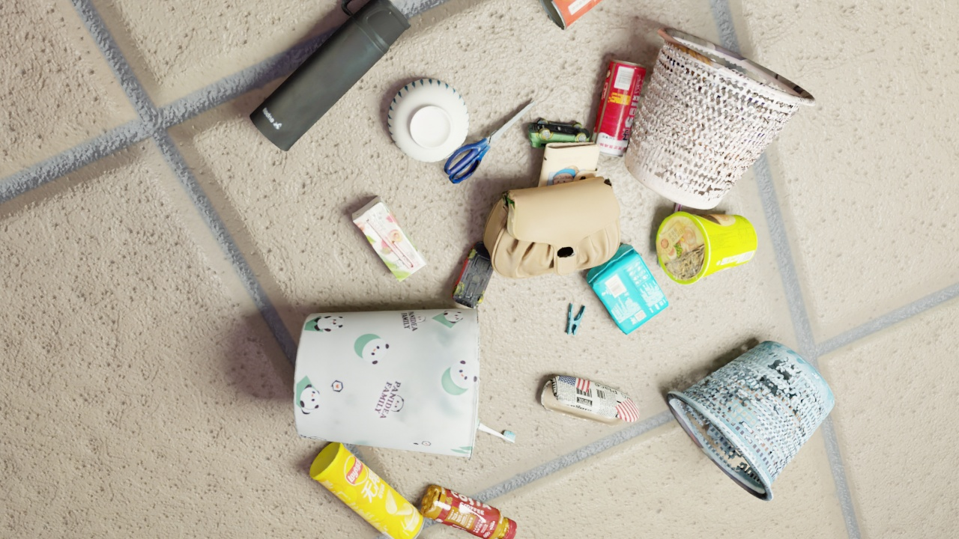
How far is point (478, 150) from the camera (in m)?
1.01
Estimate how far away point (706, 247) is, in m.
1.01
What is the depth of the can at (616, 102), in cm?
100.1
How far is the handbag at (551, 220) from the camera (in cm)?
101.5
